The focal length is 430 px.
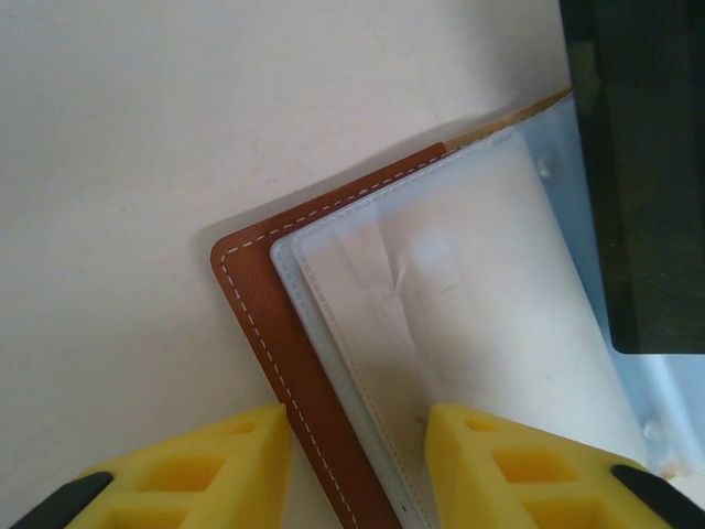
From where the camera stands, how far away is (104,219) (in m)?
0.092

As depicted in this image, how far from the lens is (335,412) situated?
0.322 ft

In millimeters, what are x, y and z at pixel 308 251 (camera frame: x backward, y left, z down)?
(-94, 10, -3)

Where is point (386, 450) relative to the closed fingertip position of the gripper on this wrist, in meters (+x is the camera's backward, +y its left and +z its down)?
(-0.005, -0.006, 0.008)

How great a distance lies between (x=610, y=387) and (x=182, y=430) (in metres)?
0.103

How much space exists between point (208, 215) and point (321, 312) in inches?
1.29

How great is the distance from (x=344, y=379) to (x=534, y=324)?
1.87 inches

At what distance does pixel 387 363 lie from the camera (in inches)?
3.85

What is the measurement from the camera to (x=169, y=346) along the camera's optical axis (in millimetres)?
94

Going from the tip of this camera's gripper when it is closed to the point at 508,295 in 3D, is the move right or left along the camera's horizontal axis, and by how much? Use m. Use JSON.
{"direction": "right", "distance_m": 0.035}

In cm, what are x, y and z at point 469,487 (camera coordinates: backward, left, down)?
(-6.4, -1.7, 3.3)

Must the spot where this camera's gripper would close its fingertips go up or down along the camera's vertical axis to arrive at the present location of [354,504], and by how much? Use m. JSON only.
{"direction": "down", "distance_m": 0.021}

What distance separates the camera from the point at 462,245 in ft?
0.327

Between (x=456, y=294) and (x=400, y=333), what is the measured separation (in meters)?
0.016

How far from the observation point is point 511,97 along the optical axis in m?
0.107

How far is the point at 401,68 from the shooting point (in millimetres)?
102

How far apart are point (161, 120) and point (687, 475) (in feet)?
0.516

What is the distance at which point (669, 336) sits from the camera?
9.7 centimetres

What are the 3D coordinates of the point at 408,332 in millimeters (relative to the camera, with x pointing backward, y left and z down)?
(-98, -12, 16)

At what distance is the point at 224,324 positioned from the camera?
0.316 feet

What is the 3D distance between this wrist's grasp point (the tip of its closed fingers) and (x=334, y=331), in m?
0.021
